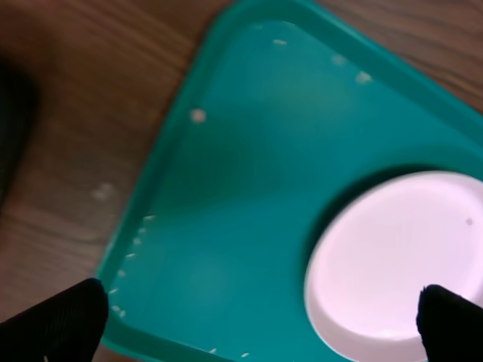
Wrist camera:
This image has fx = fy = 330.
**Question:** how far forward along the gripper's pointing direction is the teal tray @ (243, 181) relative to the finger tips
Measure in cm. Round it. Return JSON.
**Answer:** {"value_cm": 15}

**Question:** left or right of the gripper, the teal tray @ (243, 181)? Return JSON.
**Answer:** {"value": "left"}

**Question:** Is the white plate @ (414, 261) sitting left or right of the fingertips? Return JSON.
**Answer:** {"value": "right"}

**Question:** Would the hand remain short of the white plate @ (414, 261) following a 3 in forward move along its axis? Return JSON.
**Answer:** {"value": true}

